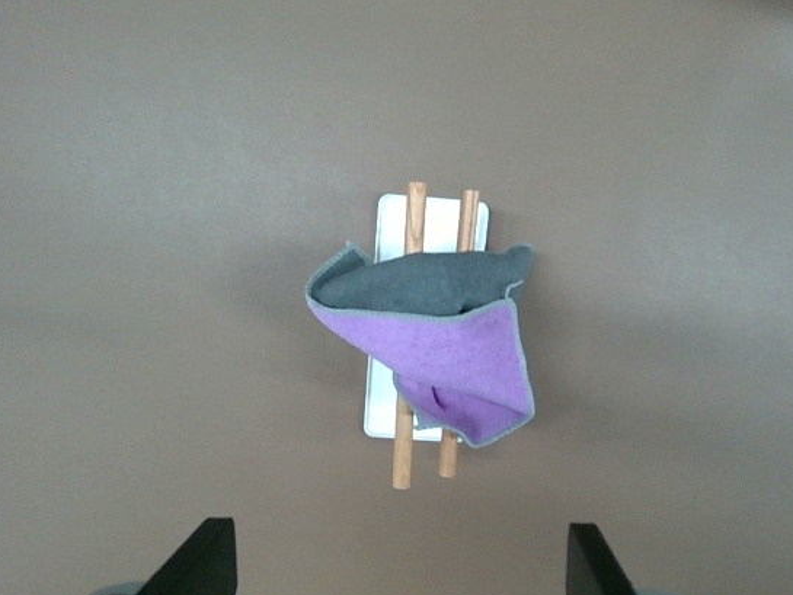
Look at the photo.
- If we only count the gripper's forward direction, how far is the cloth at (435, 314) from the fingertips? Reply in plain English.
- The cloth: 248 millimetres.
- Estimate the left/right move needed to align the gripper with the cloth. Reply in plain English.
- I'd say 8 millimetres to the right.
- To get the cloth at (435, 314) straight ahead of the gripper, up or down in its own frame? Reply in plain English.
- Go up.
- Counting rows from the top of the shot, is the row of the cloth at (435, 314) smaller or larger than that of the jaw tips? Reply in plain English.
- The row number is smaller for the cloth at (435, 314).
